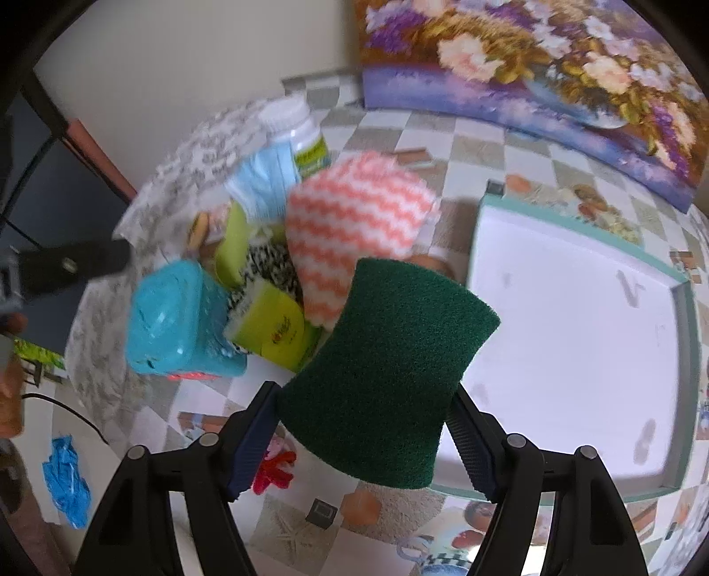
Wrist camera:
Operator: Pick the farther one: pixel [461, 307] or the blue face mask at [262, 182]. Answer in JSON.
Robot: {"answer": "blue face mask at [262, 182]"}
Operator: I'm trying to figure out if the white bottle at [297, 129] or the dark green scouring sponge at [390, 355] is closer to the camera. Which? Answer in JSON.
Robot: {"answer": "dark green scouring sponge"}
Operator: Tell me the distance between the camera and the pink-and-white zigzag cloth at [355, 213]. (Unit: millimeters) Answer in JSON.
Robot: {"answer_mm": 183}
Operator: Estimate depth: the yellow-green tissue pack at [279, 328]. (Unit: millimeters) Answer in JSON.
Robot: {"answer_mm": 180}
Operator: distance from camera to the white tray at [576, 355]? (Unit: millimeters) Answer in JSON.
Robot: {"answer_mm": 166}
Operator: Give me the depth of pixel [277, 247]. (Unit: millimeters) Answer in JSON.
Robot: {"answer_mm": 218}
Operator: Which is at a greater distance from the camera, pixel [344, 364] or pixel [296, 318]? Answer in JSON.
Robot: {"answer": "pixel [296, 318]"}
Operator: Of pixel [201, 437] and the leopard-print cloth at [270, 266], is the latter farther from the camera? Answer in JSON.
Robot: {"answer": true}
